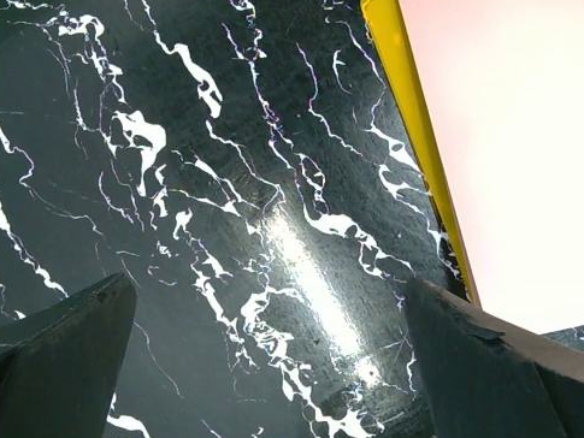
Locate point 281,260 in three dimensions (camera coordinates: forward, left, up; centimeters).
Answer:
(32.2, 0.8, -2.8)

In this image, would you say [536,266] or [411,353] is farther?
[411,353]

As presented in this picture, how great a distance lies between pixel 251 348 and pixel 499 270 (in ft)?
0.577

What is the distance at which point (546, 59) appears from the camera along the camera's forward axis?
0.287 meters

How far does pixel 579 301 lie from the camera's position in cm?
30.5

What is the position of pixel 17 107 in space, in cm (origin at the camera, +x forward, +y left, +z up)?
(31.5, 18.9, 7.7)

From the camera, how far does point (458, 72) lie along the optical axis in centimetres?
29.2

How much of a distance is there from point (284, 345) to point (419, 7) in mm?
238

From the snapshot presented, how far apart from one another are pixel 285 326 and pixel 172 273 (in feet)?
0.290

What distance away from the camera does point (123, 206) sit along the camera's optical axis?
0.323 meters

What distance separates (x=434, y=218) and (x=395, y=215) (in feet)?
0.082

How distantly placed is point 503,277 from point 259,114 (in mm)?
189

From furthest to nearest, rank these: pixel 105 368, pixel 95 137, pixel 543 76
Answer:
pixel 95 137 → pixel 543 76 → pixel 105 368

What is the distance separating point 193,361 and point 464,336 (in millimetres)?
272

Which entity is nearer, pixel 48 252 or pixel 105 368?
pixel 105 368

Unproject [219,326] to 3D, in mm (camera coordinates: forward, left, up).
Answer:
(334, 52, -77)

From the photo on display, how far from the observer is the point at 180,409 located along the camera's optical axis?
1.143 feet

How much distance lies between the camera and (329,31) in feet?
0.962

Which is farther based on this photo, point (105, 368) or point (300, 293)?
point (300, 293)

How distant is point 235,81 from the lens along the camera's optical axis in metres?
0.302

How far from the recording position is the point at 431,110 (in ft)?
0.959

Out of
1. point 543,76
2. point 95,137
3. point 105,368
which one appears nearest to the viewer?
point 105,368

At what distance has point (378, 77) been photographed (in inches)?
11.66
